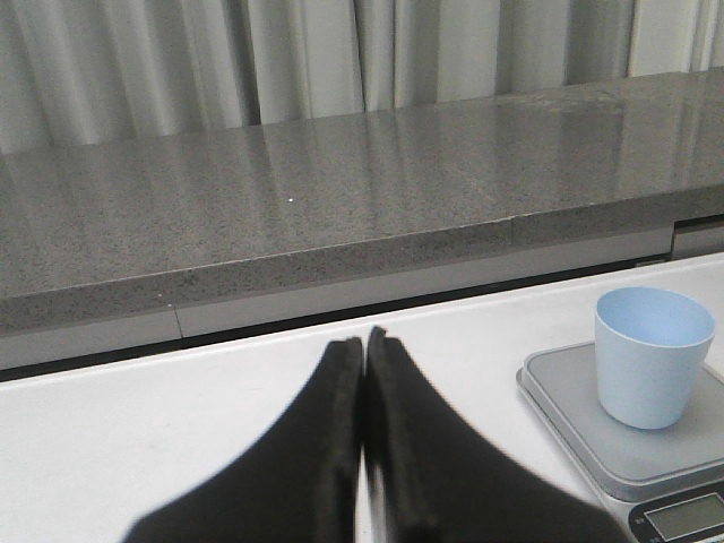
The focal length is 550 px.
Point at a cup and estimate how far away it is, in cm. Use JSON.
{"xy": [654, 333], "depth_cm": 42.2}
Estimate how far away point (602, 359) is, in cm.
40.6
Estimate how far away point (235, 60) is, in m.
1.08
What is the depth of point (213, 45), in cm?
105.5
